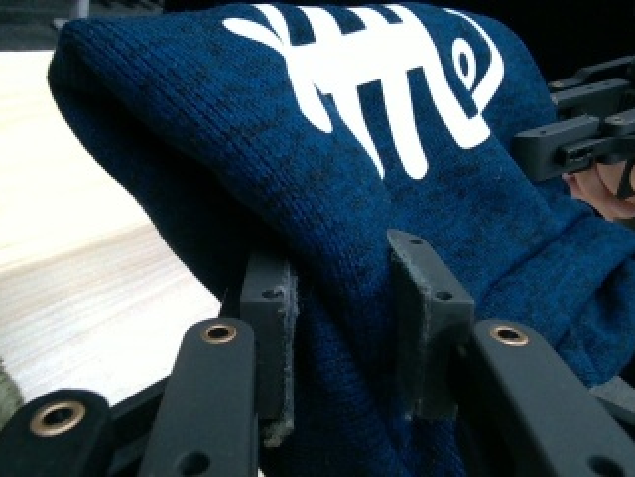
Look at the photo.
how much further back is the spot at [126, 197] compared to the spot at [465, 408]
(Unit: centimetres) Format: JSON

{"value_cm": 27.8}

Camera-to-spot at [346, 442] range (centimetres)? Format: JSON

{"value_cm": 8.4}

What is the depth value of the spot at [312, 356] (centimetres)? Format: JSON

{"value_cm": 8.6}

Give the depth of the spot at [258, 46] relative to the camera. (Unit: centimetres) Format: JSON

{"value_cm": 8.6}

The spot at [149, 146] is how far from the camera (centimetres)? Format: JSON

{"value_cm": 8.7}

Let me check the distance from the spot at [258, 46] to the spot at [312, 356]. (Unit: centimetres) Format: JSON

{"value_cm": 6.3}

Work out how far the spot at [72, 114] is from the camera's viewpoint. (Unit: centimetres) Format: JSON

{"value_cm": 8.5}

